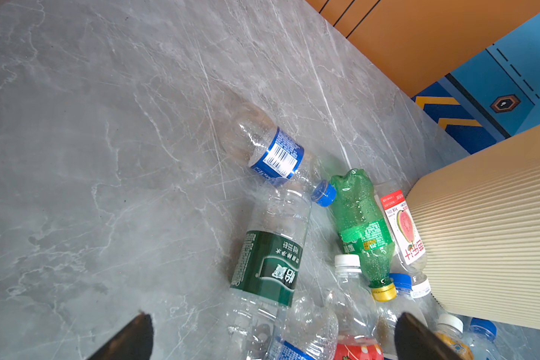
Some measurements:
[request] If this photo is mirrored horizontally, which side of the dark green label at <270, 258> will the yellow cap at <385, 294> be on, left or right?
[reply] left
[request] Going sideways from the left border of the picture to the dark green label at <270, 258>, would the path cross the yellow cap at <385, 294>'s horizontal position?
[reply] no
